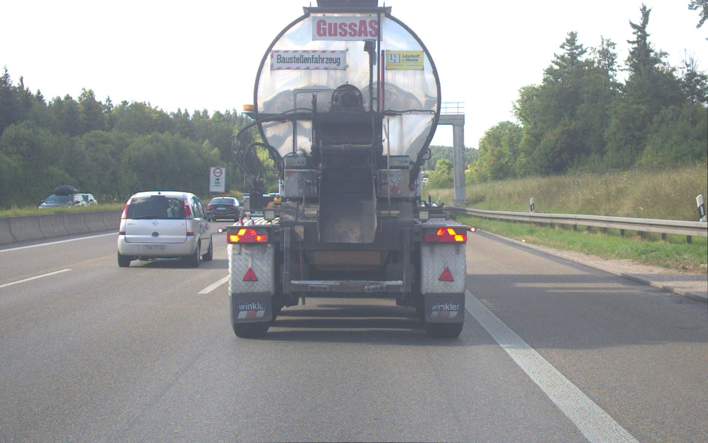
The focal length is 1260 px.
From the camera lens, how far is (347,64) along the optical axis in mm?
13279

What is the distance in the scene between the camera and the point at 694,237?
31.9 meters

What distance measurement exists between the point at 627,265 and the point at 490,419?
61.5 feet

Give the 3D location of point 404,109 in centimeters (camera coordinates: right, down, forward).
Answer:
(56, -111, 1324)

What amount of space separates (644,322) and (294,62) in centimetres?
543

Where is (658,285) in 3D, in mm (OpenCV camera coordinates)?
(5242, 1167, 21608)

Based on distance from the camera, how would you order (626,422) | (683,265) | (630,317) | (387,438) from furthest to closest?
(683,265), (630,317), (626,422), (387,438)

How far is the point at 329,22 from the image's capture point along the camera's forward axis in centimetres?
1330

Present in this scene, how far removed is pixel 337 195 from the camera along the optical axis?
13002 millimetres

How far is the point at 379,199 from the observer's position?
12.9 metres

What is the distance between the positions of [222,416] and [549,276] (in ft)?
51.1

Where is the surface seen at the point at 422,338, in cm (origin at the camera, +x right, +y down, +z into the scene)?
(74, 127, 1326)

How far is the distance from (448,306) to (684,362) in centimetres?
236

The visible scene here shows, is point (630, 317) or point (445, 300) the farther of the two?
point (630, 317)

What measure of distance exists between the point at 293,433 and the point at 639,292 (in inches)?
496

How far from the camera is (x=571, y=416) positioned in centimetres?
868

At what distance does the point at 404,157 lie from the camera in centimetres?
1326

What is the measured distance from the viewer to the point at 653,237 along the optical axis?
31935mm

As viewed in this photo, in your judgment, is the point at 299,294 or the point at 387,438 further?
the point at 299,294

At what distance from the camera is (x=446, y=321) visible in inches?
494

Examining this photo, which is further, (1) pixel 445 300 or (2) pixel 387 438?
(1) pixel 445 300

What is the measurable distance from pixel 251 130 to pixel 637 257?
17.6m

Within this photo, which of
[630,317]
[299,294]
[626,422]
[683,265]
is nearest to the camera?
[626,422]
